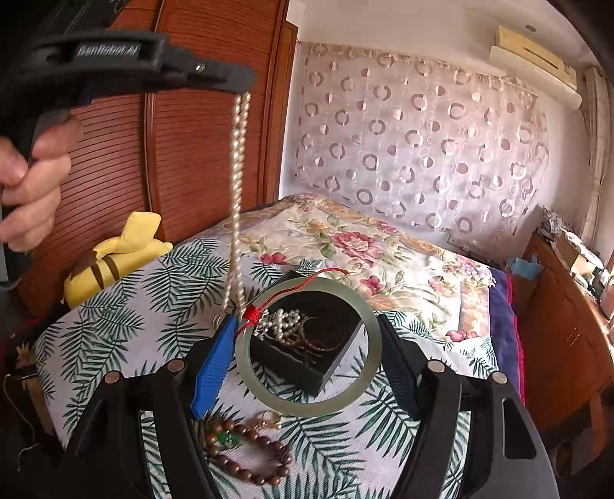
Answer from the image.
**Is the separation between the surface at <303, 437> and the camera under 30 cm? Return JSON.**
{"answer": true}

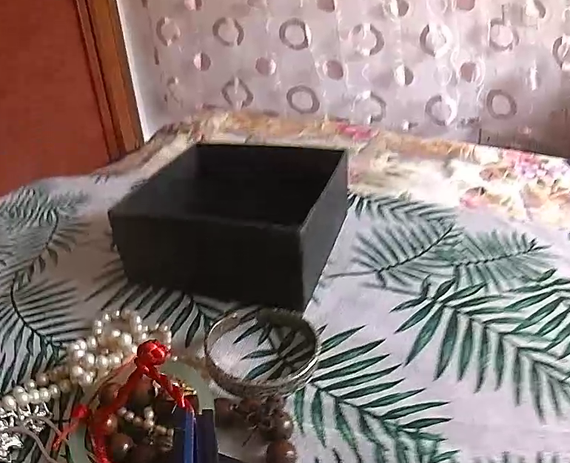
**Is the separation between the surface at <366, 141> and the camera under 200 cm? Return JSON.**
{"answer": true}

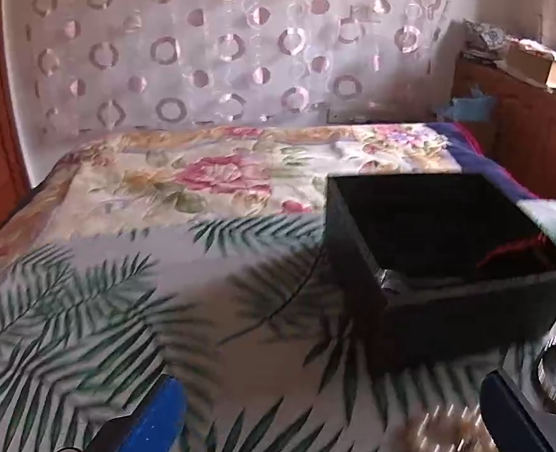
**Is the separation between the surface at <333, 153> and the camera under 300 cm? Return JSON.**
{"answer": true}

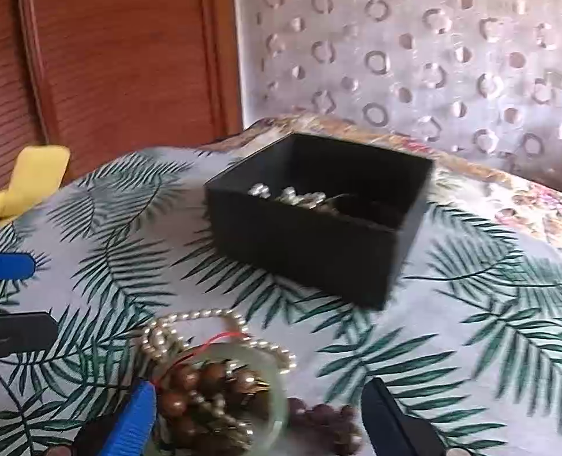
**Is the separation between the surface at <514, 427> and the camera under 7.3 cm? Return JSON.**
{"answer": false}

